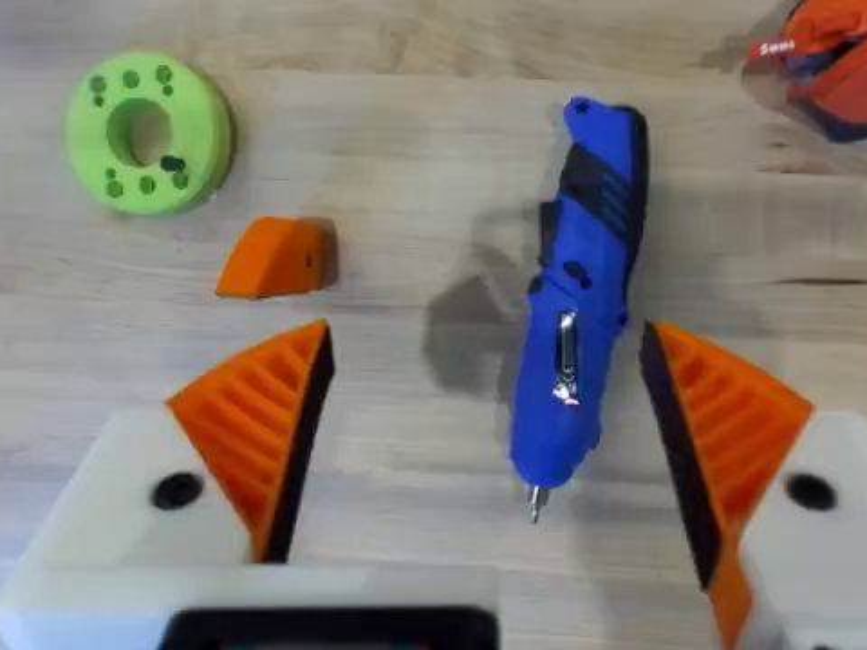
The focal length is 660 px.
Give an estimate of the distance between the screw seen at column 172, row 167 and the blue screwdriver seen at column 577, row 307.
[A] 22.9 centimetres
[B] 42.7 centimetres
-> [A]
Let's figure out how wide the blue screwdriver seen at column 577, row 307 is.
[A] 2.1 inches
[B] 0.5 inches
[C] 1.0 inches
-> [A]
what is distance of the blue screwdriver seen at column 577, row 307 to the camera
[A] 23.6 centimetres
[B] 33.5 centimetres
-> [B]
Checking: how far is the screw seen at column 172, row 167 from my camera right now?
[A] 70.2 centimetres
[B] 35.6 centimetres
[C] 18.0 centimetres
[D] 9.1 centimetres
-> [B]
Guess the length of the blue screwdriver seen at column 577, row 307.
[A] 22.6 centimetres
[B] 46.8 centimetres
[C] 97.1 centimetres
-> [A]
